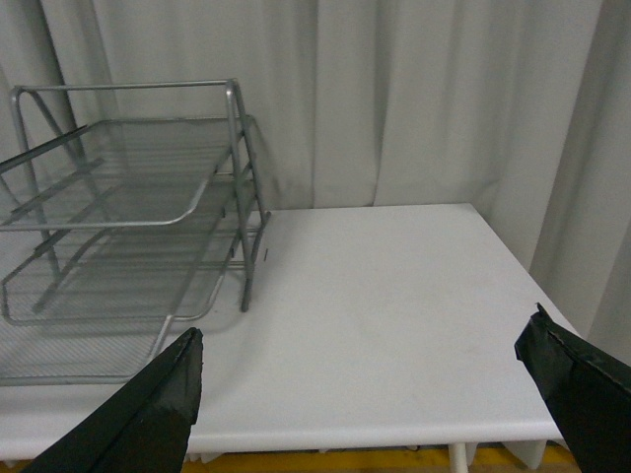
- Of the surface at 216,330 and the surface at 611,58, is the latter farther from the camera? Reply YES or NO.
- YES.
- Estimate the distance from the camera to the surface at 378,369.
- ~41.8 centimeters.
- From the camera, how far is the surface at 23,289?
- ~53.6 centimeters.
- distance from camera to the surface at 466,348?
- ~43.9 centimeters.
